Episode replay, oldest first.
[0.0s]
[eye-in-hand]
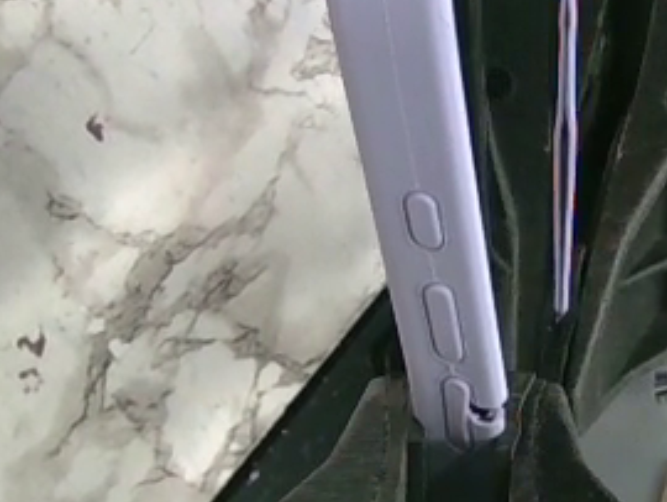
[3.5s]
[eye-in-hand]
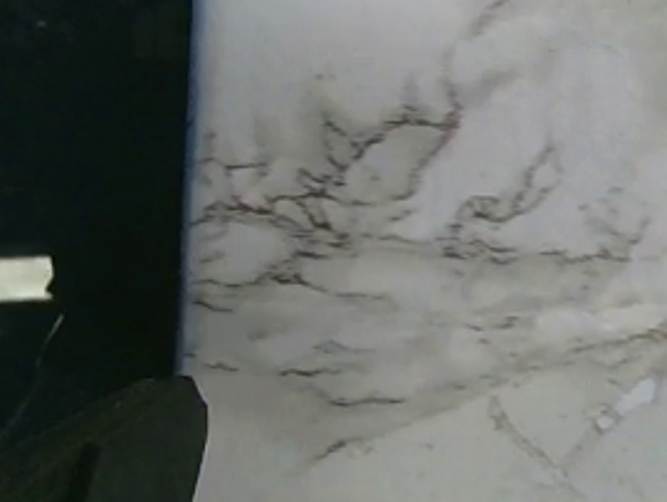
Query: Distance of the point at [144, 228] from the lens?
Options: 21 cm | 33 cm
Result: 21 cm
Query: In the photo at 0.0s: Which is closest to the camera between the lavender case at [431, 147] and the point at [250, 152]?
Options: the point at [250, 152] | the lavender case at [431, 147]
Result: the lavender case at [431, 147]
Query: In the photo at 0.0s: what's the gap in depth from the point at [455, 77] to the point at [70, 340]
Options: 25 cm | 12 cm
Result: 25 cm
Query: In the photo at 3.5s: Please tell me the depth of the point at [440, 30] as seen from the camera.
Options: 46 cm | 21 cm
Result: 21 cm
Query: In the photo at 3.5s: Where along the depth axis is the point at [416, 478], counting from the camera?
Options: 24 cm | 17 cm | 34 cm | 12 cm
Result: 24 cm
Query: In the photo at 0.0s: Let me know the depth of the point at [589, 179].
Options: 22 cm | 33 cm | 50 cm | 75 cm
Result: 22 cm
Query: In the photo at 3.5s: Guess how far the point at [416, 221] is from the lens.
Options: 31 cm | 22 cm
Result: 22 cm
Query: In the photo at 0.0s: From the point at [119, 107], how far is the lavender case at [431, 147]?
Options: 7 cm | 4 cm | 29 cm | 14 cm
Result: 29 cm
